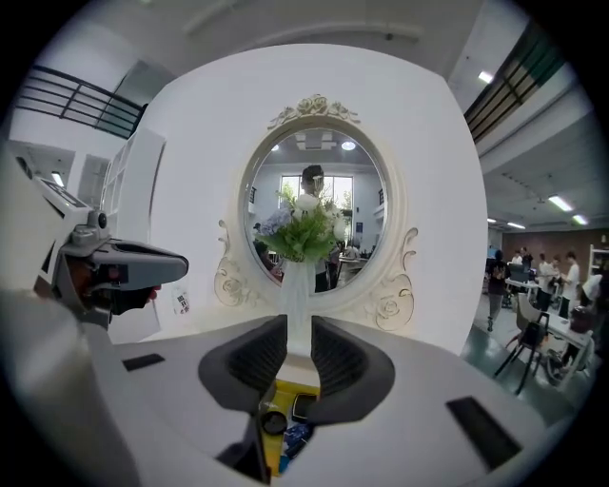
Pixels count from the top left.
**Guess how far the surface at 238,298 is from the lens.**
45.3 centimetres.

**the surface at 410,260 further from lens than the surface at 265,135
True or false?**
False.

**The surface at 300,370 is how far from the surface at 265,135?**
73.4 centimetres.

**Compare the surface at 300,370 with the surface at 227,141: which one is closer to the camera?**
The surface at 300,370.

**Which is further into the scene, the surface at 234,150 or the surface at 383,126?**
The surface at 234,150.

